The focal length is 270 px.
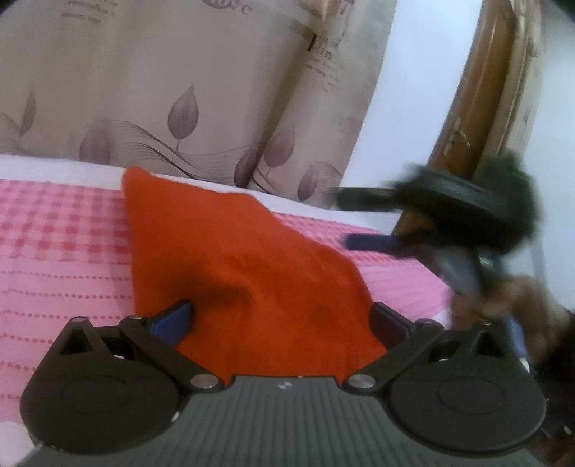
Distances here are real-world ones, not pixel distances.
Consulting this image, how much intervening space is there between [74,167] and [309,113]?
0.408 m

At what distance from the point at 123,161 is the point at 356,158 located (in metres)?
0.535

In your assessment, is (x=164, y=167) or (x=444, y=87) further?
(x=444, y=87)

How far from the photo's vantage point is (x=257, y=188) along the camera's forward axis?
1.700 feet

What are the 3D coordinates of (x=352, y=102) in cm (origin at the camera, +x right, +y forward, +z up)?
(14.9, 52.2, 30.1)

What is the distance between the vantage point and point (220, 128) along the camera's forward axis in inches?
16.90

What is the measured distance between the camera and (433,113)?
0.721m

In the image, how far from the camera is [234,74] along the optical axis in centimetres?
38.6

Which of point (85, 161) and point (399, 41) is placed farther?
point (399, 41)

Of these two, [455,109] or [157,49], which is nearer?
[157,49]

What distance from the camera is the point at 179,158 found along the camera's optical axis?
42.1cm

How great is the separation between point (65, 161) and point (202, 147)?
24.0 cm

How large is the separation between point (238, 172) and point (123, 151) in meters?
0.219

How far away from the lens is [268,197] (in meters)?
0.518

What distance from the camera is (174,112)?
372 mm

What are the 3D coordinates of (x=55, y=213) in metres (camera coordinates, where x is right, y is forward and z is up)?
(-0.234, 0.197, 0.026)

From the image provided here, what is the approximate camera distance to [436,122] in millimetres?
754

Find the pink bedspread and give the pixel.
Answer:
[54,252]
